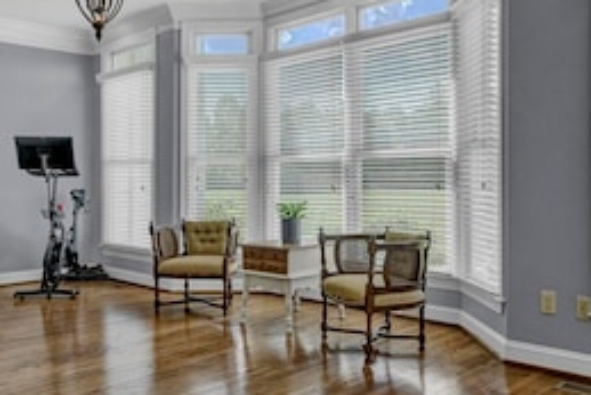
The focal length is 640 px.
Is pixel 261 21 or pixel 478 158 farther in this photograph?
pixel 261 21

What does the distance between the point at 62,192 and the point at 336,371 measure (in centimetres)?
464

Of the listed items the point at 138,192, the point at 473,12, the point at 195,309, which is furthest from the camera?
the point at 138,192

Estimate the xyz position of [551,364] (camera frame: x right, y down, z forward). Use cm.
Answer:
(147, 96, 389)

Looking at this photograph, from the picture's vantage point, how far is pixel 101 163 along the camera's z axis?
24.7ft

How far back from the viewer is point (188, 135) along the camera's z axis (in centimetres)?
659

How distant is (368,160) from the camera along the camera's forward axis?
18.4 feet

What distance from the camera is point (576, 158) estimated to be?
377cm

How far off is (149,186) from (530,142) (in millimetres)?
4274

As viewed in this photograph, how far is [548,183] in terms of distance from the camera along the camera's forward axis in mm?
3903

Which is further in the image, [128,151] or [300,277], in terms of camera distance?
[128,151]

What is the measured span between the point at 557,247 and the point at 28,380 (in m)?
3.16

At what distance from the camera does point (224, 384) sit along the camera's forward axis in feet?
11.9

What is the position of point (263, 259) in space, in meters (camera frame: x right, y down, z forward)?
(-0.27, 0.48, 5.06)

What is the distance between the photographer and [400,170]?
17.7 feet

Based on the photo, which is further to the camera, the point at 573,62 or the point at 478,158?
the point at 478,158

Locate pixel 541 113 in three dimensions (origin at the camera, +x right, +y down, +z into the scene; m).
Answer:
(1.44, -0.51, 3.91)

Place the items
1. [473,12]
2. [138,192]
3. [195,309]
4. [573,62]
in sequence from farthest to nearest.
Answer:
1. [138,192]
2. [195,309]
3. [473,12]
4. [573,62]

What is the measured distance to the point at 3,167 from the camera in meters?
6.85

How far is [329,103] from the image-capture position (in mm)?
5903

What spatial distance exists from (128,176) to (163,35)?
1.65 meters

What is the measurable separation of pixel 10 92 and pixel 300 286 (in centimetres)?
409

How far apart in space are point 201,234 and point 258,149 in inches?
44.9
